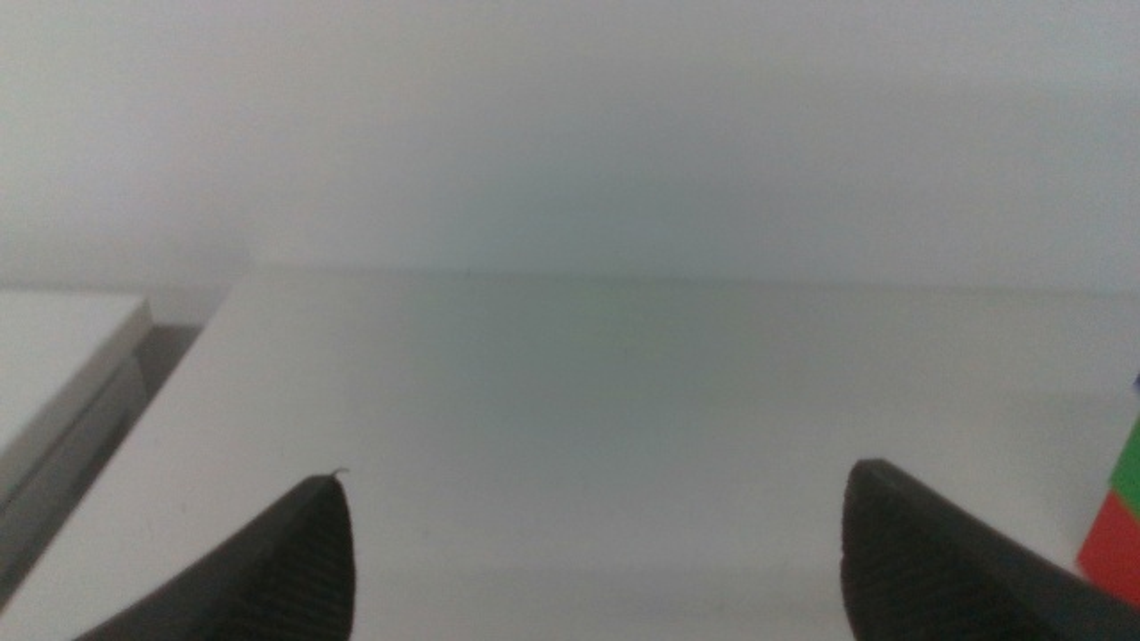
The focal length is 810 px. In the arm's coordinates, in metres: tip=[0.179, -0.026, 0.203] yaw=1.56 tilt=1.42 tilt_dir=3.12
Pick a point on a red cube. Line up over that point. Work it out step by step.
Red cube: pixel (1115, 542)
Spot straight below the gripper: below the image
Gap right in the image ≈ 0.264 m
Gap up in the image ≈ 0.183 m
Image right, in the arm's axes = (cos(yaw), sin(yaw)) = (cos(1.56), sin(1.56)) = (0.011, 1.000)
Image up, in the arm's axes = (-sin(yaw), cos(yaw)) = (-1.000, 0.011)
Move = gap right × image right + gap up × image up = 0.264 × (0.011, 1.000) + 0.183 × (-1.000, 0.011) = (-0.180, 0.266) m
Target = tip + move = (0.179, -0.026) + (-0.180, 0.266) = (-0.001, 0.240) m
Distance to move = √((-0.180)² + 0.266²) = 0.321 m
Lined up to begin with (within 0.02 m)? 0.321 ≥ 0.02, so no
